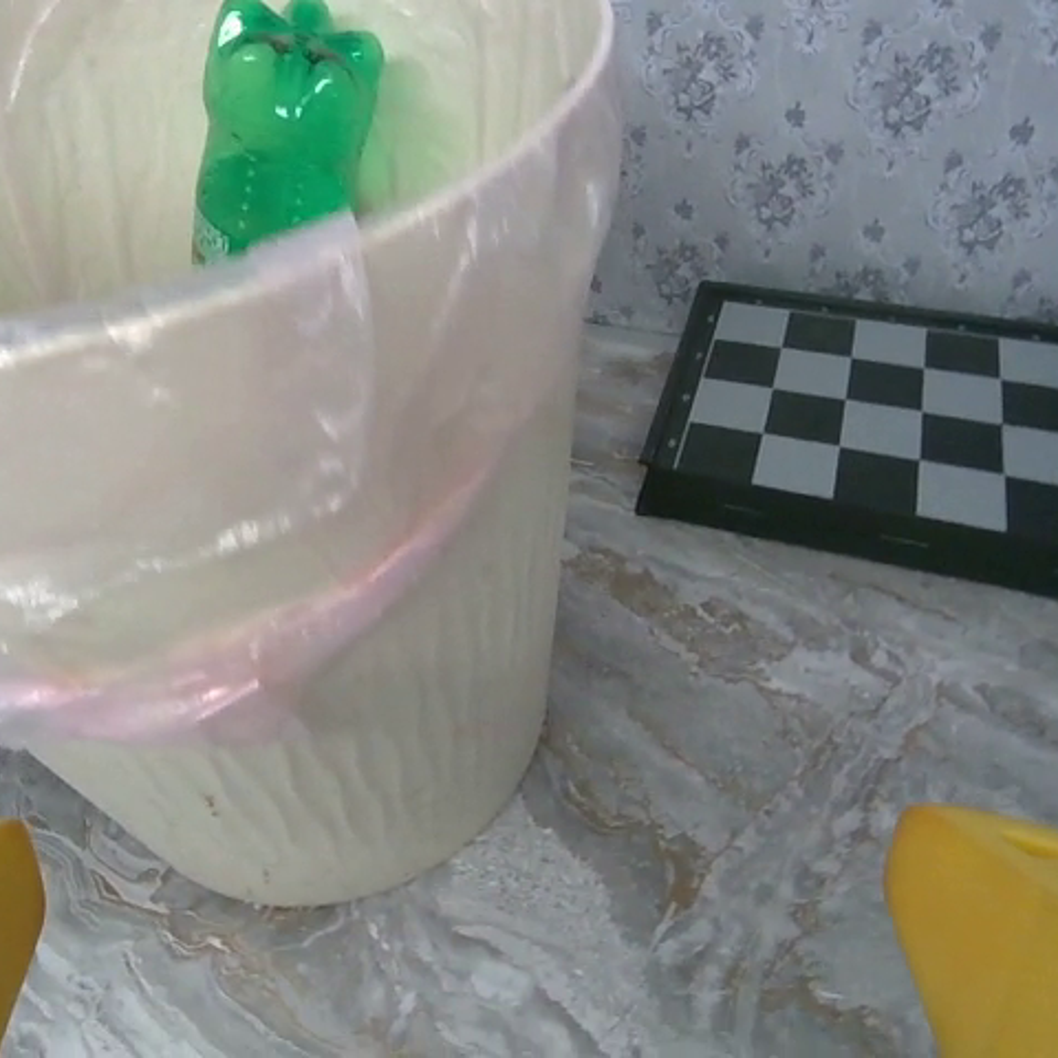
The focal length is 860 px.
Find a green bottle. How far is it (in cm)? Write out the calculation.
Pixel: (292, 82)
Edges: (209, 129), (367, 140)
Apparent size = sqrt((367 - 209)^2 + (140 - 129)^2) = 158 px
Real size: about 5.5 cm
Distance = focal length * real size / apparent size = 860 * 5.5 / 158 = 29.9 cm
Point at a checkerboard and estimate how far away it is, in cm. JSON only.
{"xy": [940, 441], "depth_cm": 45.3}
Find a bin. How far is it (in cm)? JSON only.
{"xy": [203, 538], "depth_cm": 15.3}
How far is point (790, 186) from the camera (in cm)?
52.3
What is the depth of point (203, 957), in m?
0.35
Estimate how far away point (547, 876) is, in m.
0.36
